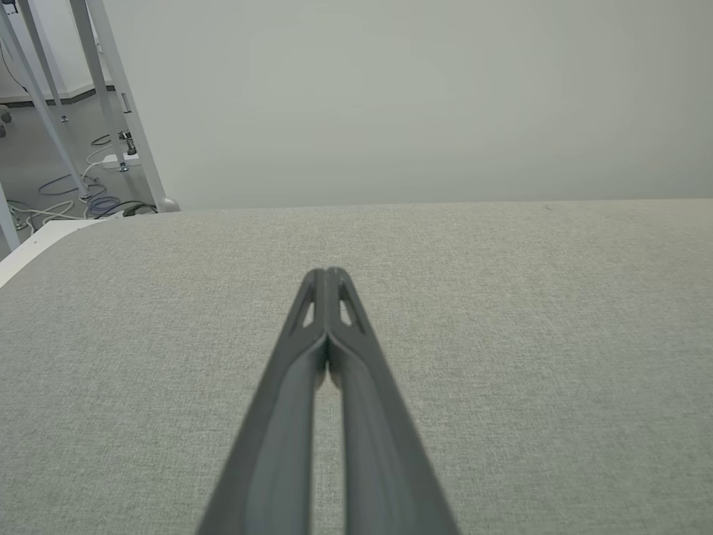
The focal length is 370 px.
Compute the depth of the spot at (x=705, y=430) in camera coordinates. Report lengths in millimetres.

The spot at (x=705, y=430) sits about 237 millimetres away.

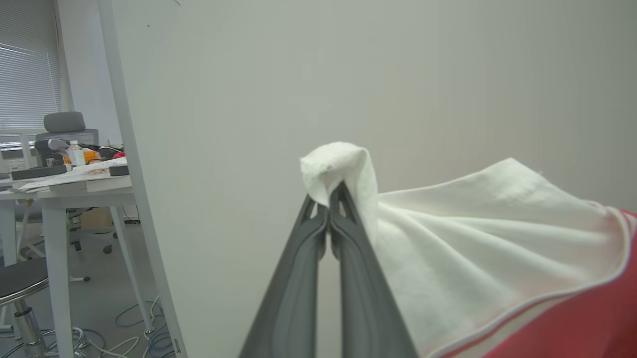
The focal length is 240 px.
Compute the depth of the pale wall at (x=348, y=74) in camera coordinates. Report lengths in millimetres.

The pale wall at (x=348, y=74) sits about 373 millimetres away.

